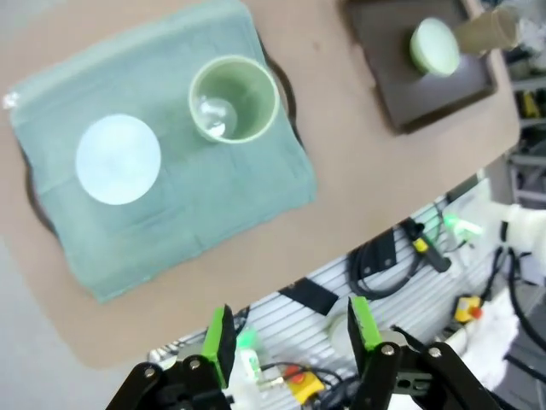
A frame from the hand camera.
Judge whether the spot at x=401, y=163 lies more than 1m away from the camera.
no
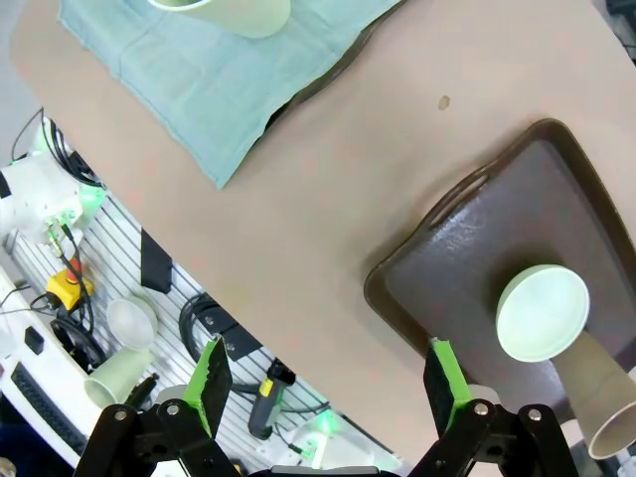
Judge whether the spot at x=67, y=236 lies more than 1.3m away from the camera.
no
